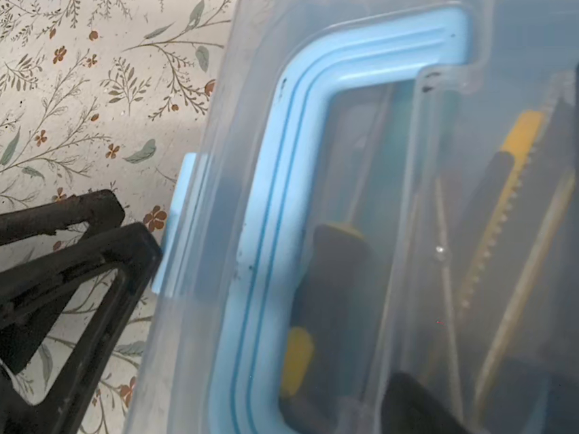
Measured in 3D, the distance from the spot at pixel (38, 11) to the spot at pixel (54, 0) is 0.02 meters.
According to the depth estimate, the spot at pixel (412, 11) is 0.14 meters from the camera.
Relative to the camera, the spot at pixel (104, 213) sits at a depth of 0.18 meters.
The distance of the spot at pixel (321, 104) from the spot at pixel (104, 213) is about 0.10 meters.
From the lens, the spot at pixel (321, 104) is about 0.14 meters away.
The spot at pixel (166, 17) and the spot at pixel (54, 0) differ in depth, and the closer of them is the spot at pixel (166, 17).
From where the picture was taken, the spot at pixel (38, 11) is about 0.40 meters away.
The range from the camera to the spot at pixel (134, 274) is 0.15 meters.
